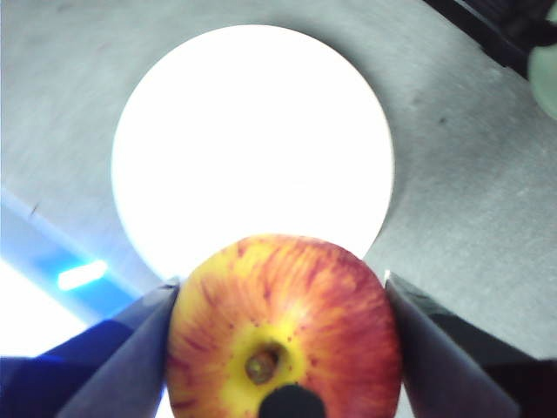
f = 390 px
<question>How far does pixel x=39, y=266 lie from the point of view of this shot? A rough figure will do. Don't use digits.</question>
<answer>thirty-three centimetres</answer>
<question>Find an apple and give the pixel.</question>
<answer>x=283, y=335</answer>
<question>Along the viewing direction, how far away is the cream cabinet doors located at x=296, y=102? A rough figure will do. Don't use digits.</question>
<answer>can't see any cream cabinet doors</answer>
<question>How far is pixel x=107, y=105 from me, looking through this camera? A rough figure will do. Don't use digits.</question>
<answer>thirty-one centimetres</answer>
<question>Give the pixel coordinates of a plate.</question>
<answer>x=253, y=144</answer>
